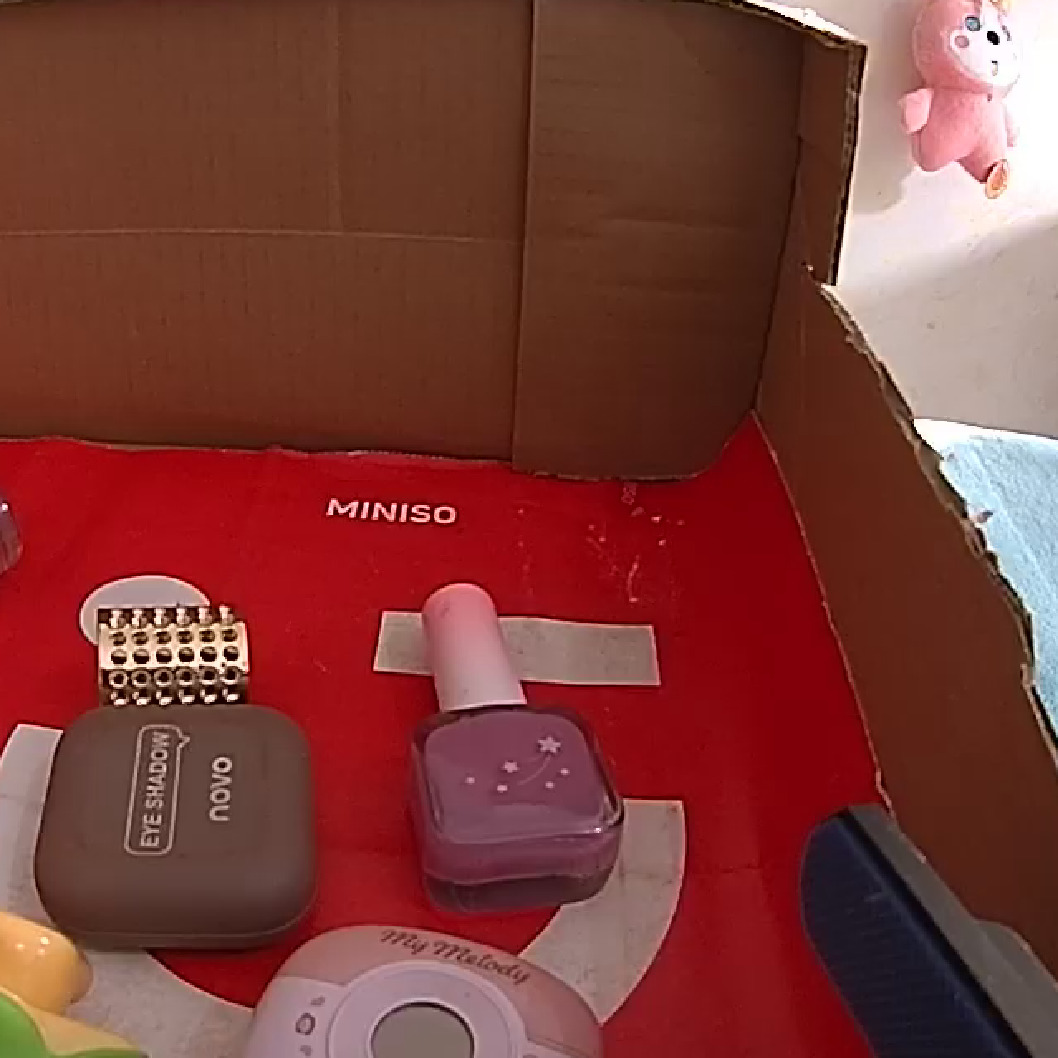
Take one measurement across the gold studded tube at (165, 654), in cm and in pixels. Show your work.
Real span ~ 2.9 cm
Edge pixels: (100, 658), (249, 651)
Span in pixels = sqrt((249 - 100)**2 + (658 - 651)**2) = 149 px
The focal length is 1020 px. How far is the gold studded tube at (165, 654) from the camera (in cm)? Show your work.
Depth = focal length * real span / span in pixels = 1020 * 2.9 / 149 = 19.9 cm
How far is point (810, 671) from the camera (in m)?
0.192
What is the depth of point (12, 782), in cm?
18.8
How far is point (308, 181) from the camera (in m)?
0.250
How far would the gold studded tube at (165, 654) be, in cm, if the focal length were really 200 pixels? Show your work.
Depth = focal length * real span / span in pixels = 200 * 2.9 / 149 = 3.9 cm
